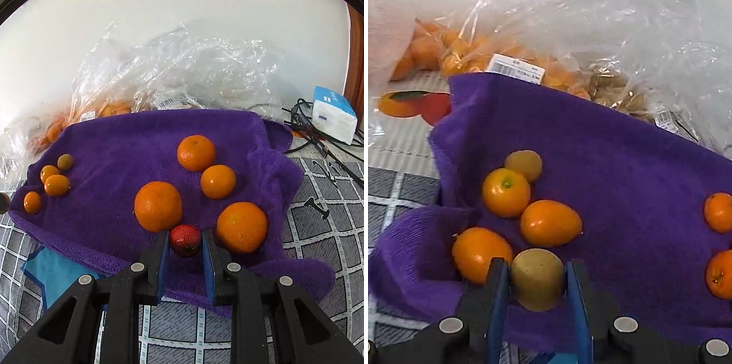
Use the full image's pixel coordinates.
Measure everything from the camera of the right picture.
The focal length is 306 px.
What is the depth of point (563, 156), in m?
0.27
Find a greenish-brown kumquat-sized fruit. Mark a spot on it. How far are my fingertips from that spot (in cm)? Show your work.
Where the fingertips would meet: at (536, 268), depth ≈ 13.1 cm
Greenish-brown kumquat-sized fruit: at (537, 279), depth ≈ 10.7 cm
Ahead = object depth − fingertip depth = 10.7 − 13.1 = -2.4 cm
Right of the fingertips ≈ 0.0 cm
Down from the fingertips ≈ -0.2 cm
Total distance = √(ahead² + right² + down²) = √((-2.4)² + 0.0² + (-0.2)²) = 2.4 cm
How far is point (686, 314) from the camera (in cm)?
19.9
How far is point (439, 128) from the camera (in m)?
0.20
